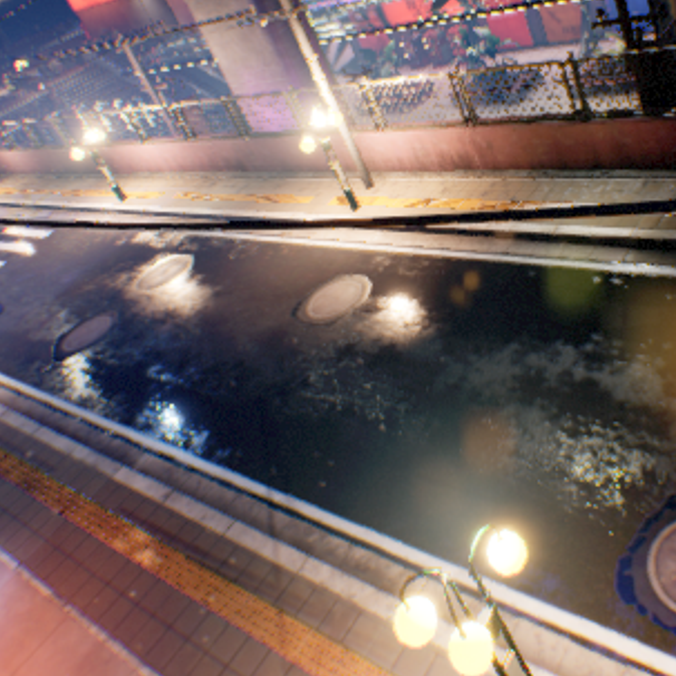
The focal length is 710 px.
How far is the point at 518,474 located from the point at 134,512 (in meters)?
5.30

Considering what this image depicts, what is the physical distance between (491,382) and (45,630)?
19.7 feet

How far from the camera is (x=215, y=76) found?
50067mm

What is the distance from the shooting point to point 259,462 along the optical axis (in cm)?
1070

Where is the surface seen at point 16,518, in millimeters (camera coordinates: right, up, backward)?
(-4441, -2416, -11882)

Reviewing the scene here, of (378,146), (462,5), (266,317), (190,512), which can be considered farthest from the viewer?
(462,5)

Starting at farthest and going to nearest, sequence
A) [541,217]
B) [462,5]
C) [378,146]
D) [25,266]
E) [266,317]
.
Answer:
[462,5] → [25,266] → [378,146] → [266,317] → [541,217]

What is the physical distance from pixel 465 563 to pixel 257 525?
2.94 m

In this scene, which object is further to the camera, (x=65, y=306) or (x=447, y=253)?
(x=65, y=306)

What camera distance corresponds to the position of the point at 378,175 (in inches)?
640

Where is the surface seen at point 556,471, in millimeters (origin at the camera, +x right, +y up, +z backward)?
(2520, -1483, -8196)

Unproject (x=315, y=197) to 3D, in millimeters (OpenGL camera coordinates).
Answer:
(-462, 3363, -16786)

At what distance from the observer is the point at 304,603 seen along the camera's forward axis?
27.2ft

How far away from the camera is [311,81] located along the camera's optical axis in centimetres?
1900

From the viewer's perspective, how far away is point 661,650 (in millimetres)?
6344

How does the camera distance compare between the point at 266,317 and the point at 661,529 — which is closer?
the point at 661,529

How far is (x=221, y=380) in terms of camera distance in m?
12.8

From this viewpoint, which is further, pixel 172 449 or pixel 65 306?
pixel 65 306

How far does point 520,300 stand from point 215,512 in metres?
5.13

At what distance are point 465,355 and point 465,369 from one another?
286mm

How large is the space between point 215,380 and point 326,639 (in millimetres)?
5872

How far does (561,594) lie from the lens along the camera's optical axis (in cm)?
715

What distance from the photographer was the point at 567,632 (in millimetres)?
6869
